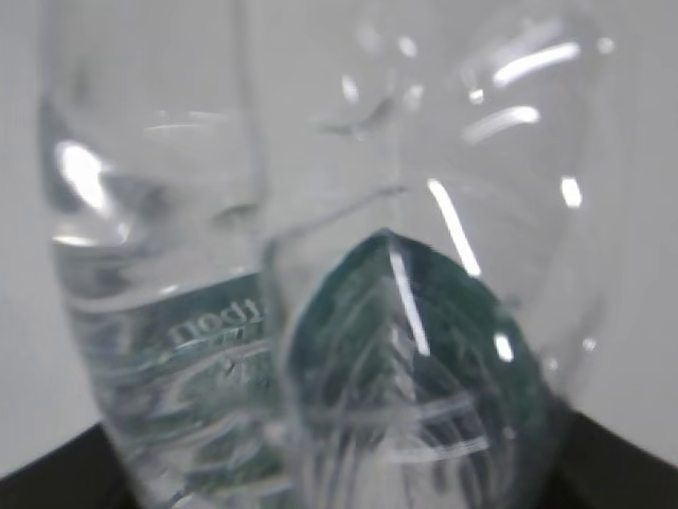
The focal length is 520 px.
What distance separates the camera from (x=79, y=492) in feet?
0.201

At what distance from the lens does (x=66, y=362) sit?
154 millimetres

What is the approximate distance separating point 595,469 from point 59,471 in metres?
0.068

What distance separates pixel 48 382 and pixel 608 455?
0.141 metres

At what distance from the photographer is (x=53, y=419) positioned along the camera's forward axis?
149 millimetres

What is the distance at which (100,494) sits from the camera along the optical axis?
0.061 m

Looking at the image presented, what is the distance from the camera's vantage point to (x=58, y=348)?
0.151m

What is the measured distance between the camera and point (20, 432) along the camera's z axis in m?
0.137

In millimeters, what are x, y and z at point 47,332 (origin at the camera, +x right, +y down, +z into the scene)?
(-83, 27, 147)

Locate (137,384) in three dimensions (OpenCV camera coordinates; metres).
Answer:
(-0.063, 0.046, 0.161)

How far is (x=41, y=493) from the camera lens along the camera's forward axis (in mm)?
61

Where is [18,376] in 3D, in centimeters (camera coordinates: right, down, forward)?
(-8.4, 3.7, 13.6)

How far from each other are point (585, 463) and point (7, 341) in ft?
0.438

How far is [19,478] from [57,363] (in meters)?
0.095

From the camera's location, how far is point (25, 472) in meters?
0.066

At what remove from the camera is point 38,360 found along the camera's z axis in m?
0.143
